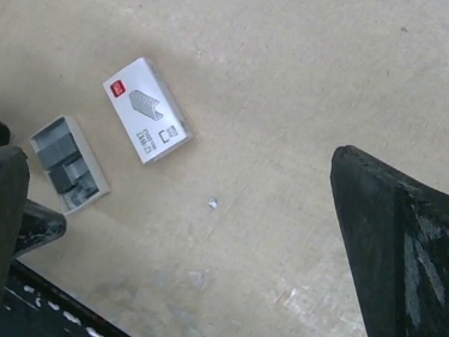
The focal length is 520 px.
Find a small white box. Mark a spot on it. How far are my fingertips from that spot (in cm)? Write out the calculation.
Where the fingertips would meet: pixel (178, 156), depth: about 15.0 cm
Small white box: pixel (147, 112), depth: about 29.8 cm
Forward = object depth - fingertip depth = 29.8 - 15.0 = 14.8 cm
Right of the fingertips: about -1.9 cm
Down from the fingertips: about -1.0 cm
Distance = sqrt(forward^2 + right^2 + down^2) = sqrt(14.8^2 + (-1.9)^2 + (-1.0)^2) = 15.0 cm
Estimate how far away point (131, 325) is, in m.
0.312
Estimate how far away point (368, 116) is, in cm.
27.1
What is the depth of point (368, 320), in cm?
12.3
